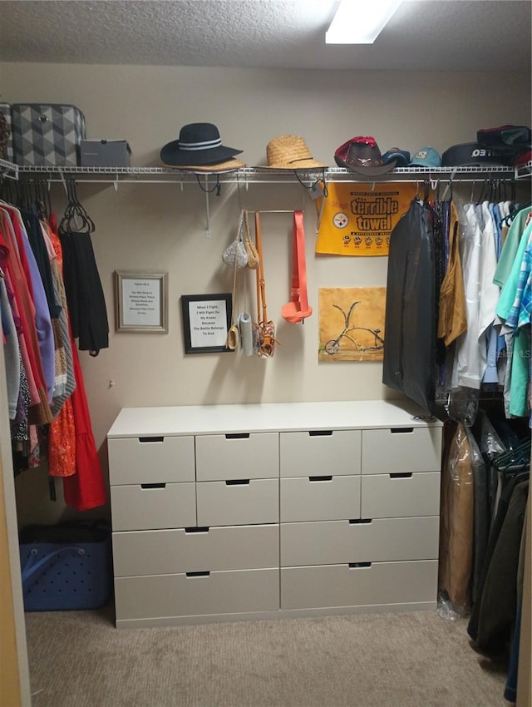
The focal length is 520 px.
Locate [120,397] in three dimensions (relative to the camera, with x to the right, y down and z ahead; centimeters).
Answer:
(-75, 22, 266)

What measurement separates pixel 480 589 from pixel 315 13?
2.49 m

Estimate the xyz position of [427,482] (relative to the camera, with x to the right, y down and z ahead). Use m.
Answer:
(0.75, 0.60, 2.39)

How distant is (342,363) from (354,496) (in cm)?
71

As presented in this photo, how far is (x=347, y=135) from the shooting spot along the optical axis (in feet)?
8.54

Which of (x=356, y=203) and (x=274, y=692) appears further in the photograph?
(x=356, y=203)

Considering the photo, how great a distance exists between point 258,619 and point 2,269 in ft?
6.07

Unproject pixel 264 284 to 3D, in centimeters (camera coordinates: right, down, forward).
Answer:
(-1, -35, 261)

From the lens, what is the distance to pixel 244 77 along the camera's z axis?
2529 mm

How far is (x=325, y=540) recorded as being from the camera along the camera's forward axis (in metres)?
2.38

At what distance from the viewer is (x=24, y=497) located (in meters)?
2.69

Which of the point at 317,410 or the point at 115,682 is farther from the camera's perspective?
the point at 317,410

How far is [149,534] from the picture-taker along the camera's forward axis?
230cm

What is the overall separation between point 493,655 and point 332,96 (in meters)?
2.65

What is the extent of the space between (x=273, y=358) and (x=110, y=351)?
32.9 inches

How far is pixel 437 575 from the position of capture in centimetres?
246

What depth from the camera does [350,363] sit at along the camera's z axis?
8.96 feet

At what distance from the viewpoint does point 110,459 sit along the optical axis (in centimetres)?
225

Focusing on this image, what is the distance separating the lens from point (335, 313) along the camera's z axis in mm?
2689

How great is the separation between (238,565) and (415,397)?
1119 mm

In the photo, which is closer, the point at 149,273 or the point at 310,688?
the point at 310,688
